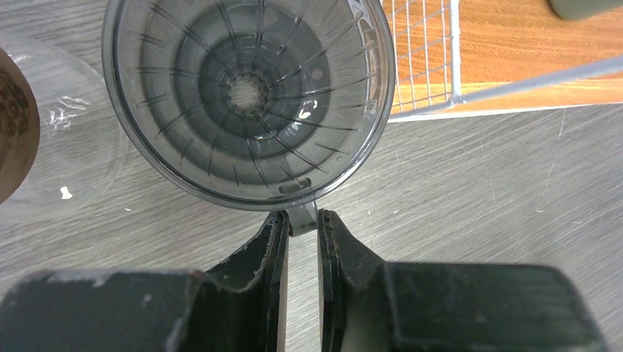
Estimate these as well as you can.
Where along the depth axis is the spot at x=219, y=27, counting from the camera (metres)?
roughly 0.139 metres
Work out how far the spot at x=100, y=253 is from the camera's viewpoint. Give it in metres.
roughly 0.180 metres
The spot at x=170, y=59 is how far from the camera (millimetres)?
roughly 131 millimetres
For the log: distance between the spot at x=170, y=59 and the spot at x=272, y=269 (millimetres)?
roughly 101 millimetres
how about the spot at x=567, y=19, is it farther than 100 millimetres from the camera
yes
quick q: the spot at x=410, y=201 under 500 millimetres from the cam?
yes
